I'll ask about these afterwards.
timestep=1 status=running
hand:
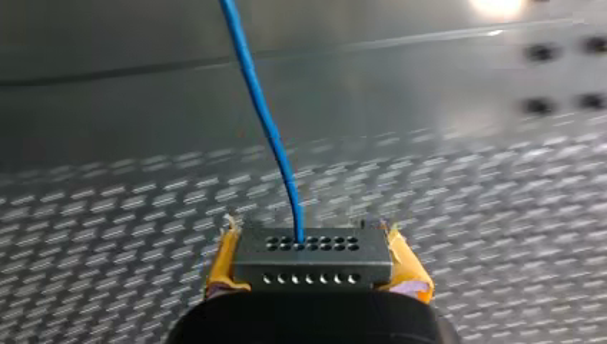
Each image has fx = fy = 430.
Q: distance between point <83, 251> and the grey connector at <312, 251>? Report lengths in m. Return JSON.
{"result_m": 0.236}
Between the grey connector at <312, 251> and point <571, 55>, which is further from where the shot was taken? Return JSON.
{"result": "point <571, 55>"}
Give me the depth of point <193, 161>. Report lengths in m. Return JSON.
{"result_m": 0.261}
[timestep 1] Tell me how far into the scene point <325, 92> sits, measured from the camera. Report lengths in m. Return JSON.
{"result_m": 0.241}
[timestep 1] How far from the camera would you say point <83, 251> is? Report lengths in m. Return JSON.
{"result_m": 0.291}
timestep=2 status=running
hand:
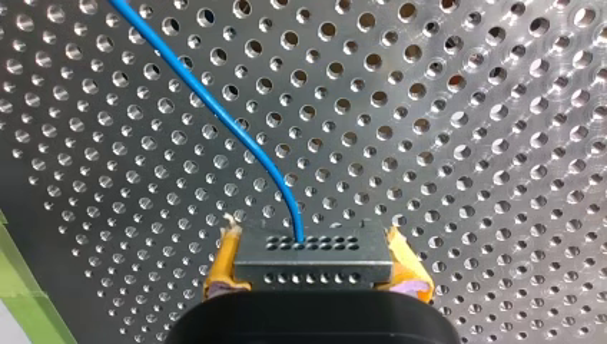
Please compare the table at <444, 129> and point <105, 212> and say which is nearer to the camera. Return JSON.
{"result": "table at <444, 129>"}
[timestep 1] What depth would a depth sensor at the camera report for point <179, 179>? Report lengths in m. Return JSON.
{"result_m": 0.266}
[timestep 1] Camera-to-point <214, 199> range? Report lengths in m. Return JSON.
{"result_m": 0.272}
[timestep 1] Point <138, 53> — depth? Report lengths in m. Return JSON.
{"result_m": 0.234}
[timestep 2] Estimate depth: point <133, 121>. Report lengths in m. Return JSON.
{"result_m": 0.258}
